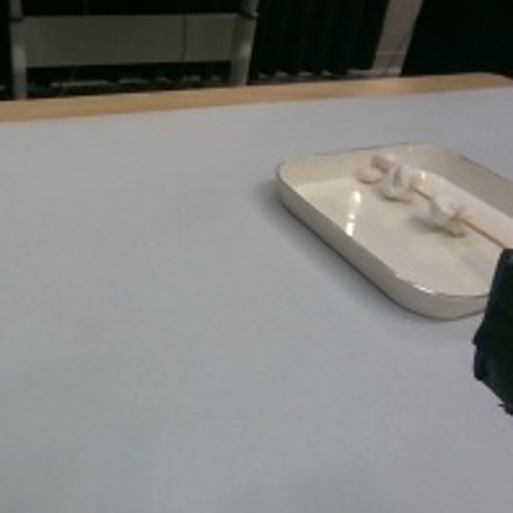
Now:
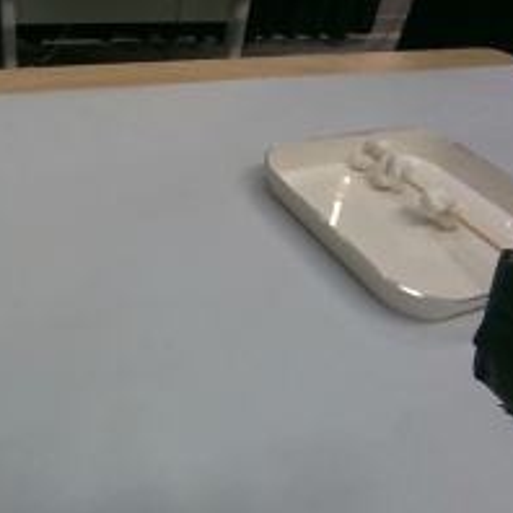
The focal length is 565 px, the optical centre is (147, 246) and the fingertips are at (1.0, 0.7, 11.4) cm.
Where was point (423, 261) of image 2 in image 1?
[435, 264]
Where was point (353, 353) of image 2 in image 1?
[370, 350]
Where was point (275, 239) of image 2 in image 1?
[289, 247]
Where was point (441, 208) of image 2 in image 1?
[450, 214]
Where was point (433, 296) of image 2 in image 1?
[448, 294]
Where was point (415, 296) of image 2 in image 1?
[430, 294]
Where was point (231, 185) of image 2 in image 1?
[243, 198]
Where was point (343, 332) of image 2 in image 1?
[359, 331]
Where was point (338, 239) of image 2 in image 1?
[352, 245]
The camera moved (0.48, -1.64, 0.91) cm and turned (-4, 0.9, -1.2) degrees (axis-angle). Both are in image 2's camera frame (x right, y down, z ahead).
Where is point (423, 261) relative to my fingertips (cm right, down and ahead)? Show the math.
In image 1: (435, 264)
Lens distortion: small
Without the rotation = (435, 264) rotated by (4, -0.9, 1.2) degrees = (424, 230)
Parallax in y = 230 - 261 = -31 px
Pixels from centre = 230 - 246 = -16 px
Depth = (focal length * move down - pixels from centre * move ahead) / parallax = (565 * (-1.64) - (-16) * 0.91) / (-31) = (-926.6 - (-14.56)) / (-31) = -912.04 / (-31) = 29.4 cm
Right of the camera = (x - centre x) * depth / focal length = (423 - 147) * 29.4 / 565 = 14.4 cm
Down from the camera = (y - centre y) * depth / focal length = (261 - 246) * 29.4 / 565 = 0.8 cm
Offset = (right, down, depth) - fingertips = (14.4, 0.8, 29.4) - (1.0, 0.7, 11.4) = (13.4, 0.1, 18.0) cm
Between the fingers? no
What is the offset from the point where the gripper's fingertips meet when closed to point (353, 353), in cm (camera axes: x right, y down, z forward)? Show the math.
In image 1: (370, 350)
Lens distortion: small
Without the rotation = (370, 350) rotated by (4, -0.9, 1.2) degrees = (356, 314)
Parallax in y = 314 - 353 = -39 px
Pixels from centre = 314 - 246 = 68 px
Depth = (focal length * move down - pixels from centre * move ahead) / parallax = (565 * (-1.64) - 68 * 0.91) / (-39) = (-926.6 - 61.88) / (-39) = -988.48 / (-39) = 25.3 cm
Right of the camera = (x - centre x) * depth / focal length = (353 - 147) * 25.3 / 565 = 9.2 cm
Down from the camera = (y - centre y) * depth / focal length = (353 - 246) * 25.3 / 565 = 4.8 cm
Offset = (right, down, depth) - fingertips = (9.2, 4.8, 25.3) - (1.0, 0.7, 11.4) = (8.2, 4.1, 13.9) cm
Between the fingers? no
